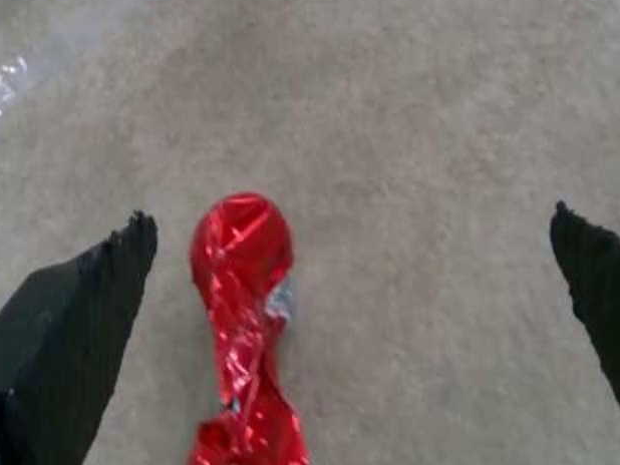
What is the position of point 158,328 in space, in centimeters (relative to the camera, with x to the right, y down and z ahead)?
(-8.7, 4.1, 28.0)

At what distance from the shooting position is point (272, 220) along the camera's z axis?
0.796 ft

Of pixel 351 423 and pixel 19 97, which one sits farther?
pixel 19 97

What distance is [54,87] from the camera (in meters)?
0.391

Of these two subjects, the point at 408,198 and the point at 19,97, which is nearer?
the point at 408,198

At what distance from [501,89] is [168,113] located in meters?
0.229

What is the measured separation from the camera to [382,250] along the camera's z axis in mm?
276

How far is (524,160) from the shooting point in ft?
0.937

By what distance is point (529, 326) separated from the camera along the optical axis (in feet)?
0.797

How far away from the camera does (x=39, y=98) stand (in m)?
0.387

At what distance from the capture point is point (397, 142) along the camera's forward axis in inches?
12.10

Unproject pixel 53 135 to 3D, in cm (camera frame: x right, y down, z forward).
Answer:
(-19.2, -5.4, 36.7)

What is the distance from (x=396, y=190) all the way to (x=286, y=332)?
0.092 m

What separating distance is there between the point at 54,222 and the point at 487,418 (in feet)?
0.930

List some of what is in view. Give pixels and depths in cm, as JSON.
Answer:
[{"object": "red can", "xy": [246, 364], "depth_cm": 20.8}]

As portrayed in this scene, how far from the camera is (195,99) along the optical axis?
1.168 ft

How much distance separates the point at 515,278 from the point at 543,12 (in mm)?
163
